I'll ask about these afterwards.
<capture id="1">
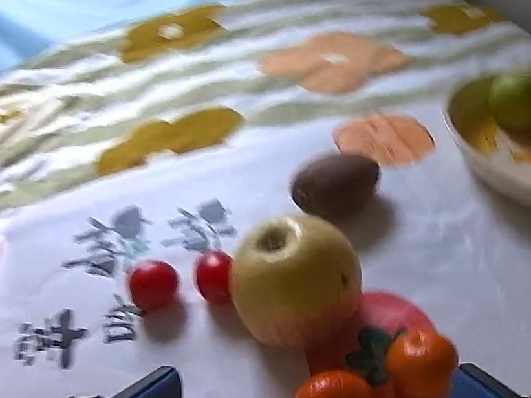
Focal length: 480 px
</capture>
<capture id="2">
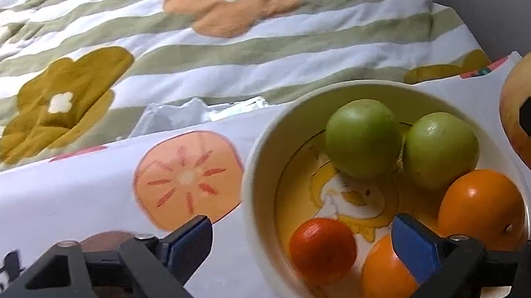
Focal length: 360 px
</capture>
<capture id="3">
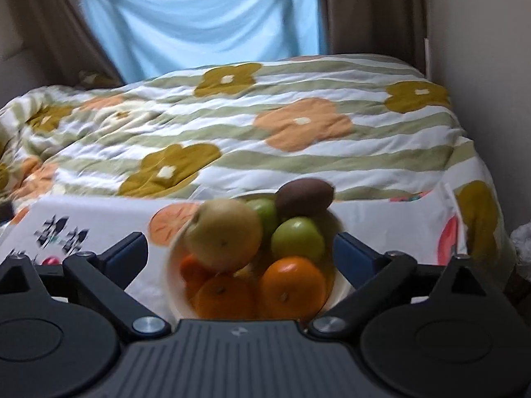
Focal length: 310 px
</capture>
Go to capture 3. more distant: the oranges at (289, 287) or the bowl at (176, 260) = bowl
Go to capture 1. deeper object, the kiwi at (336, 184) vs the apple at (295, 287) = kiwi
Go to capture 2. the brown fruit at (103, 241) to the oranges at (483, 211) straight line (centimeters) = 22.4
